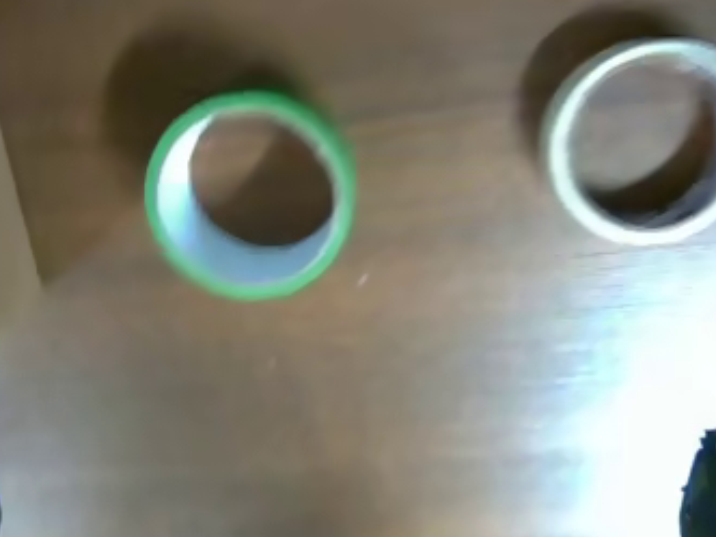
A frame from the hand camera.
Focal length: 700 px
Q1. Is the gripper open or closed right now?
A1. It looks open, with dark bits that seem to be its tips far apart at the left and right edges.

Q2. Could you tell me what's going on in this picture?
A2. Two rolls of tape, one green and one whitish, sit on a brown wood-look surface, seen from above in a blurry shot. Bright glare covers the lower right, and a plain beige object pokes in at the left edge. A dark shape, probably part of the gripper, shows at the bottom right.

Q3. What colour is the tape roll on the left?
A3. The tape roll on the left is green.

Q4. Need depth of the white tape roll at column 656, row 139 from the camera. (in mm)
A4. 332mm.

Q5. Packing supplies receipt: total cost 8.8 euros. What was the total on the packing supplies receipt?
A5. 8.8 euros

